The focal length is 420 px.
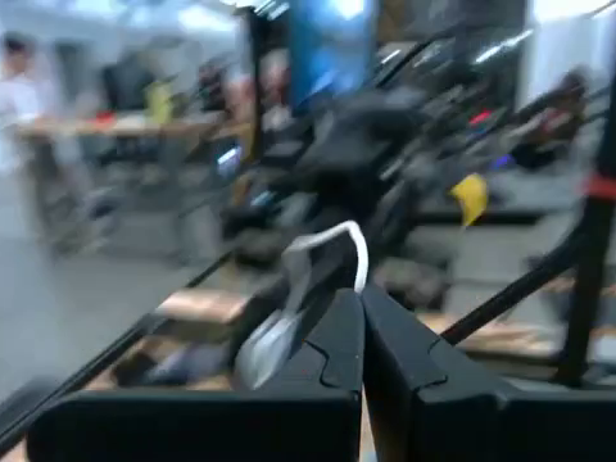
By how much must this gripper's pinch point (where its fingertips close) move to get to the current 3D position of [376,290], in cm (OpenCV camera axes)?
(0.2, -0.6, -1.0)

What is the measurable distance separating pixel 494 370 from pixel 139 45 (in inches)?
161.10

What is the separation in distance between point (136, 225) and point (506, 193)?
3.607 metres

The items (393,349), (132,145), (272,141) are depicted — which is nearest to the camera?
(393,349)

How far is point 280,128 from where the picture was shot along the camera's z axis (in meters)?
1.075

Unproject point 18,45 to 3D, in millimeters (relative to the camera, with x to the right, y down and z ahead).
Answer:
(-2061, -1323, 3041)

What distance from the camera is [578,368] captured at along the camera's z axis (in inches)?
22.45

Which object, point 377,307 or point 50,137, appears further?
point 50,137

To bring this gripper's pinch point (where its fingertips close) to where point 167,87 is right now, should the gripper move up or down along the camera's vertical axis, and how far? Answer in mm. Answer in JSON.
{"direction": "up", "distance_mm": 1078}

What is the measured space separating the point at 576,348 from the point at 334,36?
93.2 cm

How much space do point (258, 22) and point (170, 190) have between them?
2262 mm

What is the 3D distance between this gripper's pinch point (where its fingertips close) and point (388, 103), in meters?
0.263

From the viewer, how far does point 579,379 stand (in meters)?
0.572

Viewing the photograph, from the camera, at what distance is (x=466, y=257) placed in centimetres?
288.6

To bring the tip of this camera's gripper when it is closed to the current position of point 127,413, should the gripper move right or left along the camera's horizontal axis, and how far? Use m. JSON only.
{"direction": "left", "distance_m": 0.030}

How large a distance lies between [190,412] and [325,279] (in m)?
0.241

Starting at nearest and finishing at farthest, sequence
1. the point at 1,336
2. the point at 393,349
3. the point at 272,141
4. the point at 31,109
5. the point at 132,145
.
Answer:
the point at 393,349 < the point at 272,141 < the point at 1,336 < the point at 31,109 < the point at 132,145

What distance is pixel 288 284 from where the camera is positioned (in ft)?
0.902

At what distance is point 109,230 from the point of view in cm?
384.0

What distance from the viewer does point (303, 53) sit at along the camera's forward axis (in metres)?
0.943

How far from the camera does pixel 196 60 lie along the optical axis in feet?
12.616

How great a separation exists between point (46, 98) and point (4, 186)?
8.284 ft

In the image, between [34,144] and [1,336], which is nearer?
[1,336]

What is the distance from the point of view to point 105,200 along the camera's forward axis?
3442 millimetres

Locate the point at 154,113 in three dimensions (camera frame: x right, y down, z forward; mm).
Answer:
(-1125, -864, 3110)

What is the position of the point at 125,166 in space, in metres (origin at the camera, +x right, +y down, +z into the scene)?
(-1.571, -0.558, 3.646)

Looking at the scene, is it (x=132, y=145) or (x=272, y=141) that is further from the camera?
(x=132, y=145)
